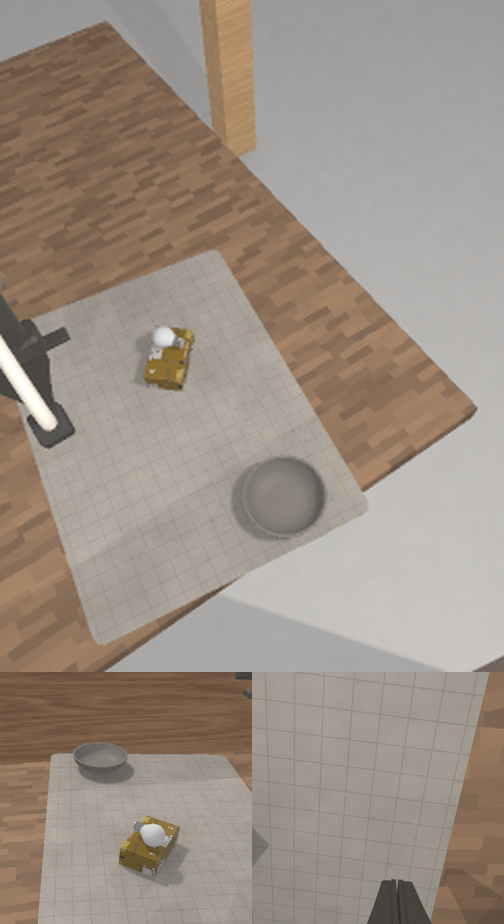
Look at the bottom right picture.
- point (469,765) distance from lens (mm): 182
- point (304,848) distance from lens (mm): 214
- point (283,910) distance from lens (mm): 237
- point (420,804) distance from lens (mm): 194
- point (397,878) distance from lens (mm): 218
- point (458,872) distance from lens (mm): 213
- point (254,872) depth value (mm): 225
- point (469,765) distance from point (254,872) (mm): 191
